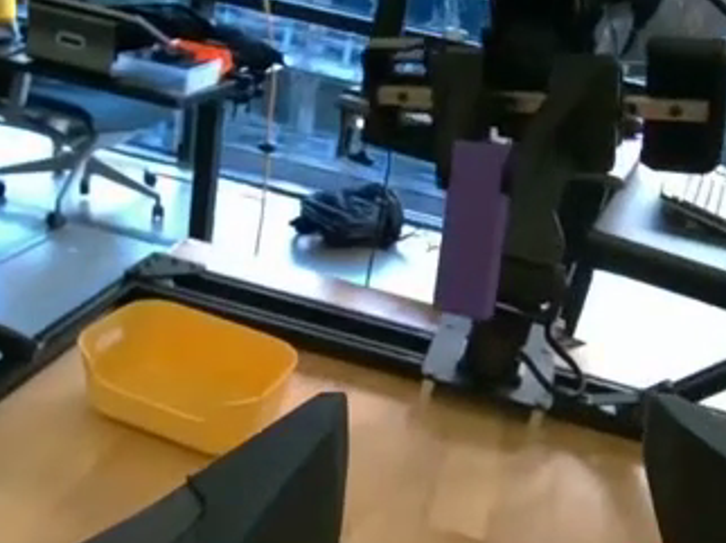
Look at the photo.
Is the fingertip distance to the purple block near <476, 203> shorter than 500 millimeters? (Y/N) Y
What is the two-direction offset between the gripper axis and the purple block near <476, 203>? right by 14 millimeters / down by 28 millimeters
